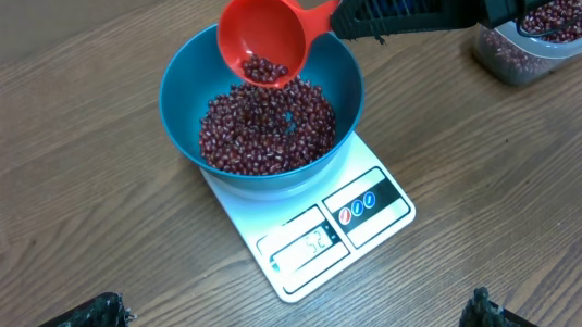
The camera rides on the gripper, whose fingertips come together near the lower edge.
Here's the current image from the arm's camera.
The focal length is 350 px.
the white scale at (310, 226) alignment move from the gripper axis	0.012 m to the right, 0.103 m down.
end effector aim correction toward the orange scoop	0.020 m to the left, 0.065 m up.
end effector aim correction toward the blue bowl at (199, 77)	0.092 m to the left, 0.020 m up.
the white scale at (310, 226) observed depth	0.327 m.
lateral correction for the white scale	Right.
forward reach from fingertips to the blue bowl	0.273 m.
